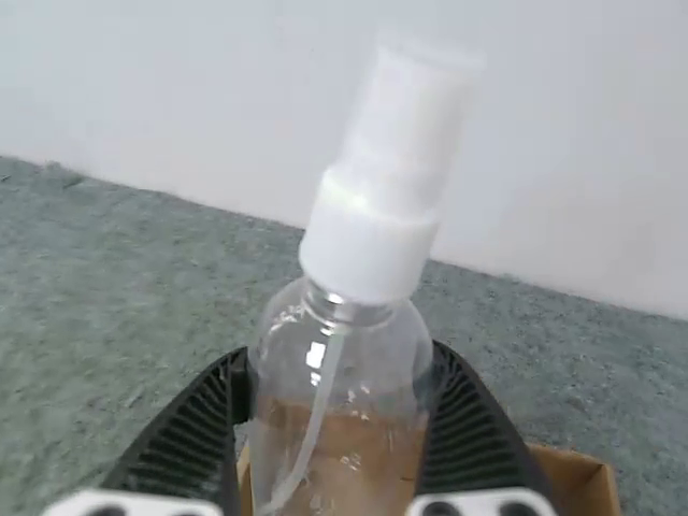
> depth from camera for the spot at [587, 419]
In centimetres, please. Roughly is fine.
36 cm
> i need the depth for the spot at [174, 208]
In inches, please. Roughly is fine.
19 in
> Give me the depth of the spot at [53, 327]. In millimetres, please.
371 mm
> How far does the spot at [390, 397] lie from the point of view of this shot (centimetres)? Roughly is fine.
11 cm
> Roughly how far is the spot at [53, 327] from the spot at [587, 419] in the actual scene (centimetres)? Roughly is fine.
41 cm
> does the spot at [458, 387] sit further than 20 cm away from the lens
No
